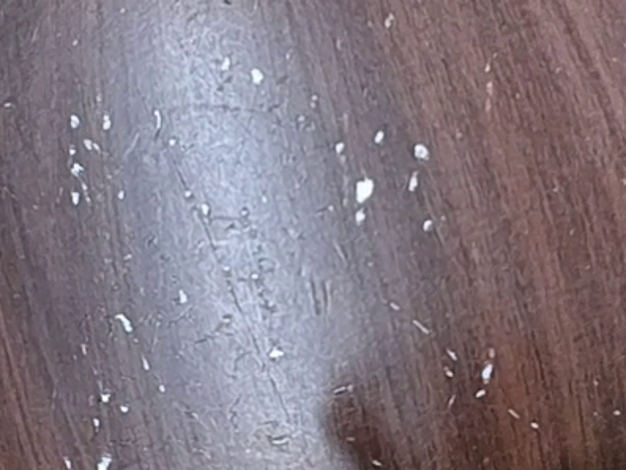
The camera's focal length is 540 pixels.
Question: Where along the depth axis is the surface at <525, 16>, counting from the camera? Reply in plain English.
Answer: The surface at <525, 16> is at a depth of 11.0 cm.

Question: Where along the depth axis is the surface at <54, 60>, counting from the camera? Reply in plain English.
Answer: The surface at <54, 60> is at a depth of 15.3 cm.

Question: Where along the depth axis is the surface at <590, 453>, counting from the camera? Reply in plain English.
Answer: The surface at <590, 453> is at a depth of 10.4 cm.

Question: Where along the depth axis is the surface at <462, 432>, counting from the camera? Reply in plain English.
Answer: The surface at <462, 432> is at a depth of 11.3 cm.

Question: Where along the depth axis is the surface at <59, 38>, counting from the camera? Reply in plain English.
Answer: The surface at <59, 38> is at a depth of 15.3 cm.

